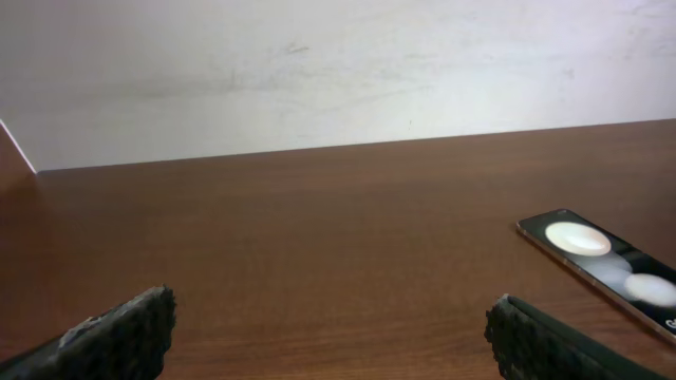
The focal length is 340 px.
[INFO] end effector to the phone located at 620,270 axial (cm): 17
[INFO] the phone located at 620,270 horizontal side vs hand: right
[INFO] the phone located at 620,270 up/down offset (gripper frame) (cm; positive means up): -13
